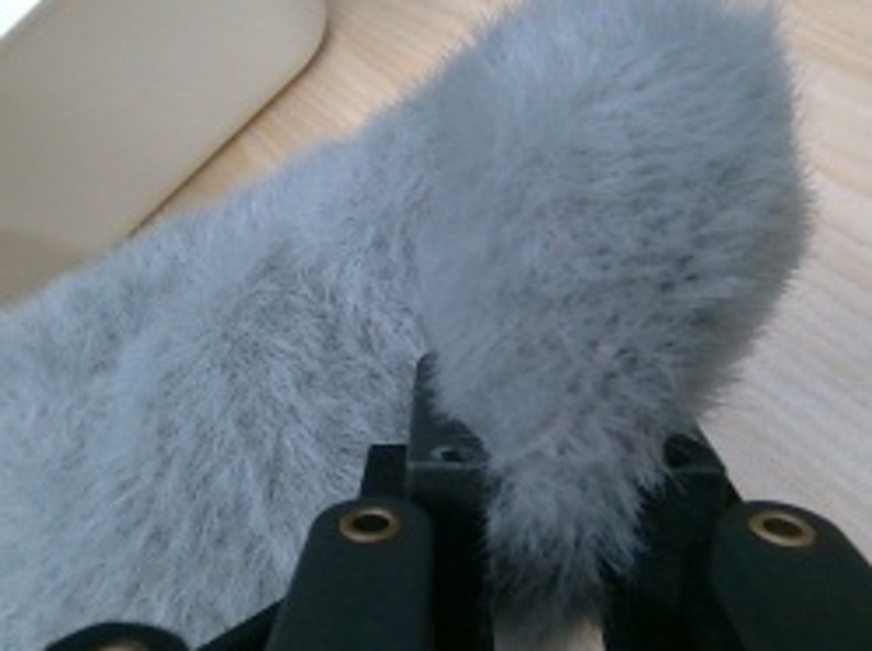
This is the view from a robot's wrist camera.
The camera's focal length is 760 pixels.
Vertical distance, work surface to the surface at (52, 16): 9.1 centimetres
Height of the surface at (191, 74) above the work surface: 4.1 centimetres
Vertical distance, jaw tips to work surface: 10.4 centimetres
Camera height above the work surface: 20.6 centimetres
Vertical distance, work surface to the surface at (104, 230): 1.7 centimetres
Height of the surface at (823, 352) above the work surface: 0.0 centimetres
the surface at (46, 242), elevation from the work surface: 3.1 centimetres
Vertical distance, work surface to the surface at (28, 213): 4.6 centimetres
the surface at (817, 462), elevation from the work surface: 0.0 centimetres
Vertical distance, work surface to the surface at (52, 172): 5.1 centimetres
